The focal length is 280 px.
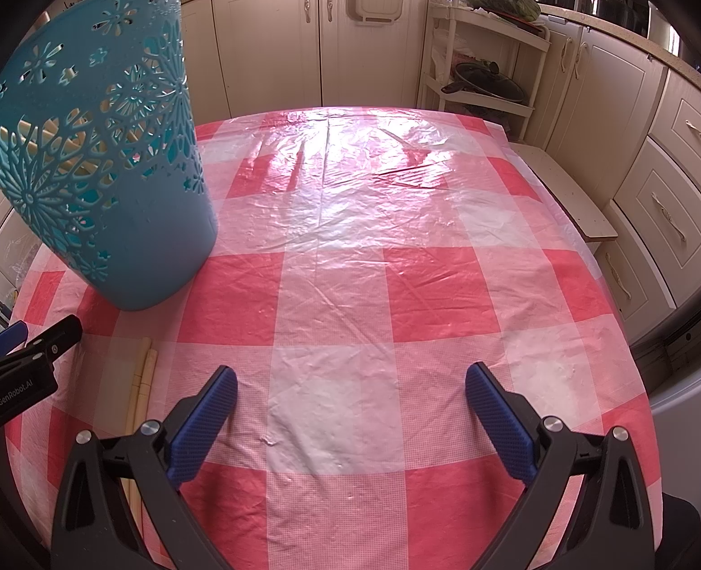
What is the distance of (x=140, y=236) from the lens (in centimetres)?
10.0

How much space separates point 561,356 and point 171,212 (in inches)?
8.22

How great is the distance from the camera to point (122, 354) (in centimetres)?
11.3

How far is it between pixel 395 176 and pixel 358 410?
16.1 cm

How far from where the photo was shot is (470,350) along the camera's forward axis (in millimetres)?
117

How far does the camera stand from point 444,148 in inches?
8.64

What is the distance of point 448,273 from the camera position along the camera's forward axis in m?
0.142

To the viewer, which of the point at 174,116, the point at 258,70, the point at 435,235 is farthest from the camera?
the point at 258,70

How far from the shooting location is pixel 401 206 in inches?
6.81

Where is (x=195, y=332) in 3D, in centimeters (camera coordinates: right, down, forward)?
(-7.9, 2.4, 12.4)

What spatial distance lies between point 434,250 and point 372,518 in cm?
13.7

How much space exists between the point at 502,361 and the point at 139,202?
0.178 m

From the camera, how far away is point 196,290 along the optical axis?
138mm

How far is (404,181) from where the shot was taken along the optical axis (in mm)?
189

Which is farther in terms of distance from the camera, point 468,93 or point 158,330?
point 468,93

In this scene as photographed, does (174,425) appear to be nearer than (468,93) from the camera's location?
Yes

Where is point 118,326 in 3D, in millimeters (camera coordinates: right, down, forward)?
(-140, 24, 123)

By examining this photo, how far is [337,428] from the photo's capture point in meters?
0.100

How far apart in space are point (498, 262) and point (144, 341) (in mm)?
206

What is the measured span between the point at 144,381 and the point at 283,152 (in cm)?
20.2

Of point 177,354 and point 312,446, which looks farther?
point 177,354

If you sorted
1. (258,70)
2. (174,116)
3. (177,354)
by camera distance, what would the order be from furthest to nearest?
(258,70) > (177,354) > (174,116)

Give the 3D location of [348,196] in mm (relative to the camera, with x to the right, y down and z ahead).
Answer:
(-1, -59, 179)
